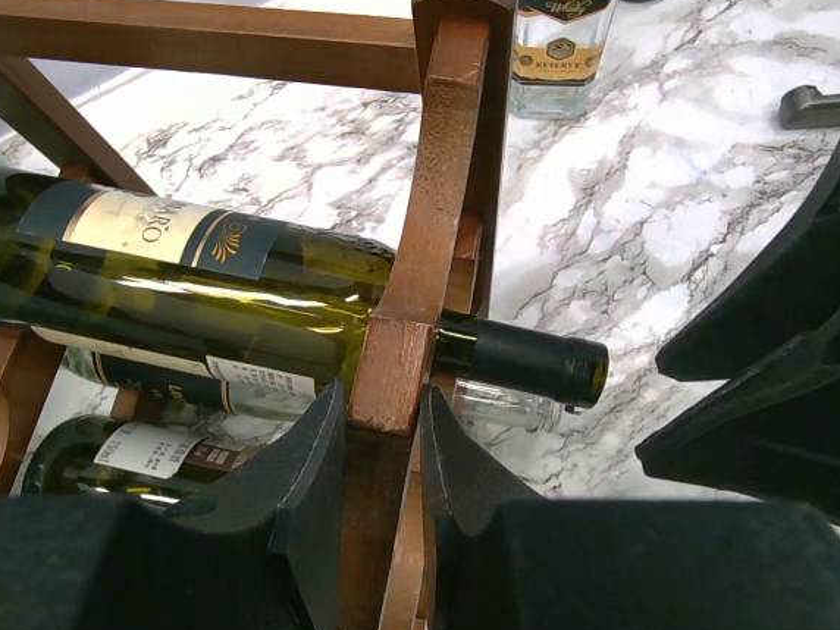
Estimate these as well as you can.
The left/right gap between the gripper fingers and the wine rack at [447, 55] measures 1.7 cm to the right.
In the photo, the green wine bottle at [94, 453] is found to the left of the gripper.
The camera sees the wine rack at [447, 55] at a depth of 16.1 cm.
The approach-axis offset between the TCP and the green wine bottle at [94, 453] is 6.6 cm.
